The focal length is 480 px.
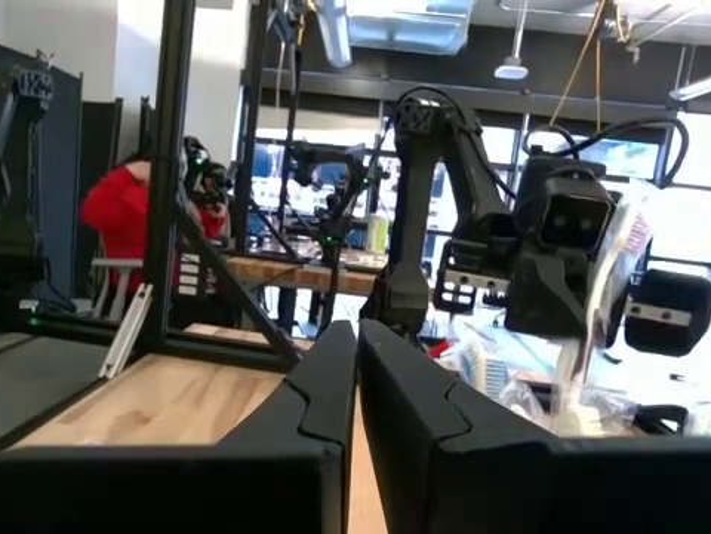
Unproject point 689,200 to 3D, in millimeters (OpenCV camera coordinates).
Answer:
(2973, -591, 4511)

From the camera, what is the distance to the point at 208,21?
3486mm

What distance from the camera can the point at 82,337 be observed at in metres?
0.74

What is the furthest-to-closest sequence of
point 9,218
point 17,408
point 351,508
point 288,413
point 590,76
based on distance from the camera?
point 590,76 > point 9,218 > point 17,408 > point 351,508 > point 288,413

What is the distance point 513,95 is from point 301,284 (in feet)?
11.62

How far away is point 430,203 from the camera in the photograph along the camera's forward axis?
66.2 cm

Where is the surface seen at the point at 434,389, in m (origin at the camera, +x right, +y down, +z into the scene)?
(0.012, 0.018, 0.072)

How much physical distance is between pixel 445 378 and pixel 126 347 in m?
0.68

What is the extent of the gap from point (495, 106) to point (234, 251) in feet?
11.19

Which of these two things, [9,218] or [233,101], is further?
[233,101]

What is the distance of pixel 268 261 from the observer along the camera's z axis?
1.81 m

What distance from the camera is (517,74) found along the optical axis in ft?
14.17

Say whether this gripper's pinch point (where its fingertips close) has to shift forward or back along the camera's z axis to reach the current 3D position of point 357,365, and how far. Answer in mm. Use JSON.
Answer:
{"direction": "back", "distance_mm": 18}

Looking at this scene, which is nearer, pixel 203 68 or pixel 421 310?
pixel 421 310

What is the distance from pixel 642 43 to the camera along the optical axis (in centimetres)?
431.6

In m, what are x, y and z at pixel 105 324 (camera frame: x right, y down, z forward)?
(-0.413, 0.094, 0.768)

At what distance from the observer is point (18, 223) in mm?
691

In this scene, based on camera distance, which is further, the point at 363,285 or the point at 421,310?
the point at 363,285

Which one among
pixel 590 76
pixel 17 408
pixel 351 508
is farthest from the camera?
pixel 590 76

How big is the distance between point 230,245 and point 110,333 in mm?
1246

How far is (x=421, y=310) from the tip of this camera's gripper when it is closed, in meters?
0.60

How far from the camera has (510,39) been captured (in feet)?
14.19

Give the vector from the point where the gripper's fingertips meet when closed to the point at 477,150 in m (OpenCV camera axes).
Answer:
(0.145, -0.159, 0.489)

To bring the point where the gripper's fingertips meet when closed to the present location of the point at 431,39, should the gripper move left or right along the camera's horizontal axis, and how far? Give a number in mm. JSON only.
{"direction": "right", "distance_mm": 621}

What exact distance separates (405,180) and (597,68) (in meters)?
4.51

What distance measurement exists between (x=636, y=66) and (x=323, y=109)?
275.7 centimetres

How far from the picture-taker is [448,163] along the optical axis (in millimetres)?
617
